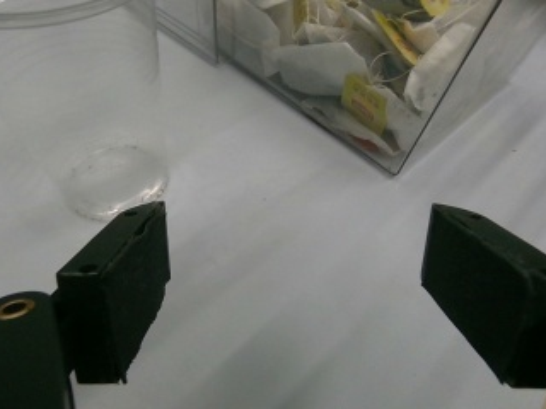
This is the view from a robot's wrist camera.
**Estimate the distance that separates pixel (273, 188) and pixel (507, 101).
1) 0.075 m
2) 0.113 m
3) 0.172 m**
3)

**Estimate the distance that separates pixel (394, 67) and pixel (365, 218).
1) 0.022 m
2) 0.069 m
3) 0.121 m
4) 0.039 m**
2)

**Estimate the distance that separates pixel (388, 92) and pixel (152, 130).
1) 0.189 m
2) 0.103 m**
2)

